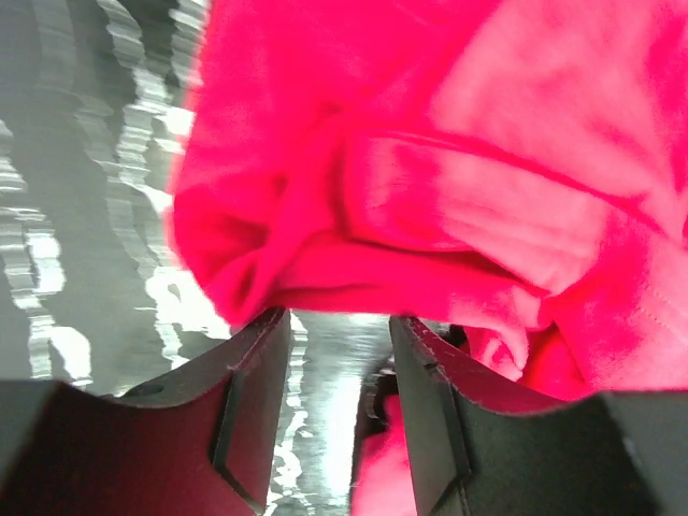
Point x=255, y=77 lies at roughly 5.1 inches from the camera.
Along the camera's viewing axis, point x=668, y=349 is 6.3 inches out.
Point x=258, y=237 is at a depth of 5.9 inches.
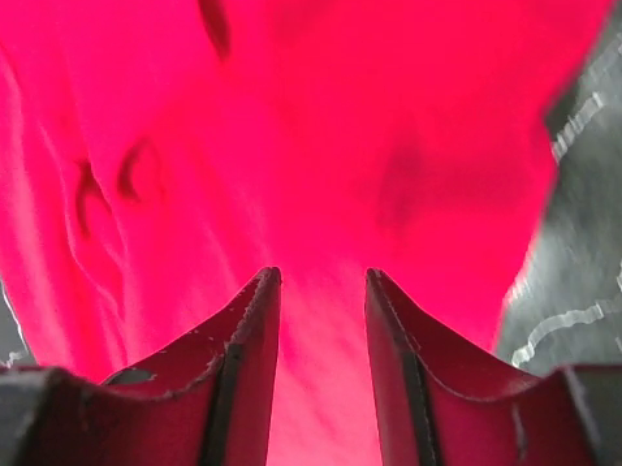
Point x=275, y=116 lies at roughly 5.8 inches from the camera.
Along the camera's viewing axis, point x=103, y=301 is 8.4 inches out.
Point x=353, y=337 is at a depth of 7.3 inches.
